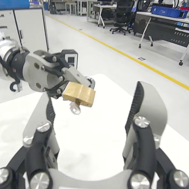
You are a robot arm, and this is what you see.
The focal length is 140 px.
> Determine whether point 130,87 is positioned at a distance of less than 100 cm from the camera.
nope
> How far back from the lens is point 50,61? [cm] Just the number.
22.6
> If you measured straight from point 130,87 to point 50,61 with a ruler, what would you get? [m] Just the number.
1.813
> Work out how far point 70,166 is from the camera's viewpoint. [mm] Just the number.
352
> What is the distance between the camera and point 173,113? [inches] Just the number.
60.5
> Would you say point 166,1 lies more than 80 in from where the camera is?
yep
